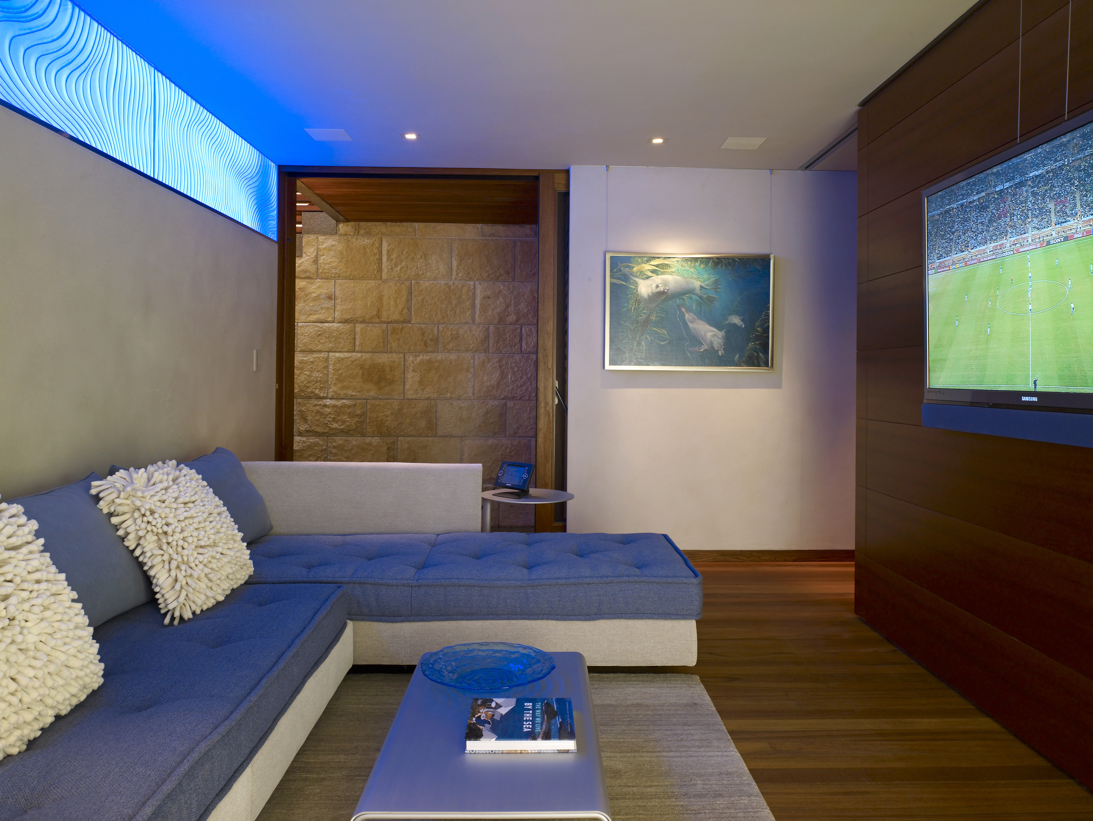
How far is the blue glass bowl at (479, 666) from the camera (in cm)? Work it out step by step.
Edges: (419, 666), (555, 666)
Actual span ≈ 36.6 cm
Apparent span = 555 - 419 = 136 px
Focal length ≈ 670 px
Distance = focal length × actual span / apparent span = 670 × 36.6 / 136 = 180.3 cm
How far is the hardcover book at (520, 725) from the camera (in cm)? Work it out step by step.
Edges: (467, 725), (574, 725)
Actual span ≈ 23.4 cm
Apparent span = 574 - 467 = 107 px
Distance = focal length × actual span / apparent span = 670 × 23.4 / 107 = 146.5 cm
